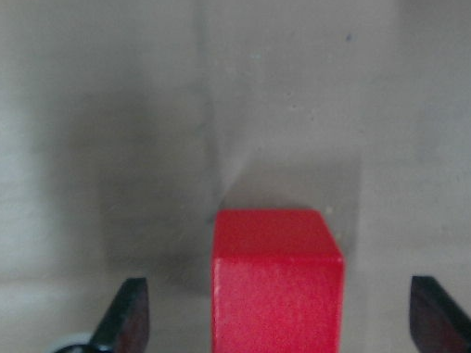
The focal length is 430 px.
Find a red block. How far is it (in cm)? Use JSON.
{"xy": [278, 265], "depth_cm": 15.7}
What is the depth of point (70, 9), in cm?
18.0
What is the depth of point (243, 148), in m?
0.195
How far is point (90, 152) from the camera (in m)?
0.193
